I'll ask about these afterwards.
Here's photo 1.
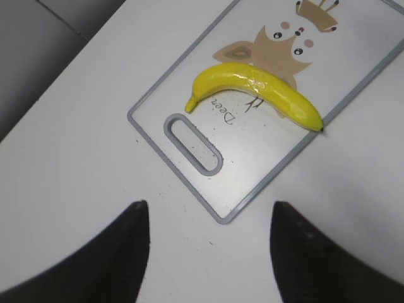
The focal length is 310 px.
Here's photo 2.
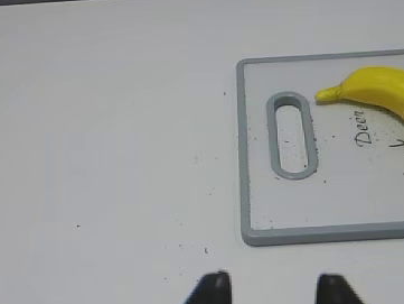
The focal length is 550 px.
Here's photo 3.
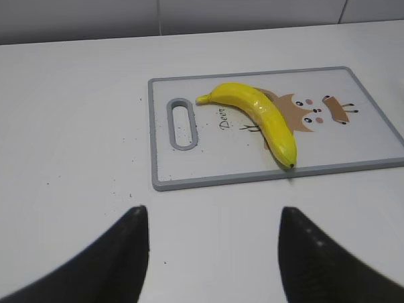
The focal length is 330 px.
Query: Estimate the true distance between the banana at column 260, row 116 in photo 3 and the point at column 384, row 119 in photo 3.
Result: ~19.9cm
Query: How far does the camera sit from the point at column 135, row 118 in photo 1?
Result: ~46.6cm
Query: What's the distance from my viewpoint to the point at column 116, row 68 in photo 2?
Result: ~57.2cm
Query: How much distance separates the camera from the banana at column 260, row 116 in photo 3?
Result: ~45.5cm
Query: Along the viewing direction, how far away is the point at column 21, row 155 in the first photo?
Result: ~51.5cm
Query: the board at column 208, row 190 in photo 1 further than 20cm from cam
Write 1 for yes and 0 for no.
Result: 1
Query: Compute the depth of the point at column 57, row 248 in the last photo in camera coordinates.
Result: ~35.6cm
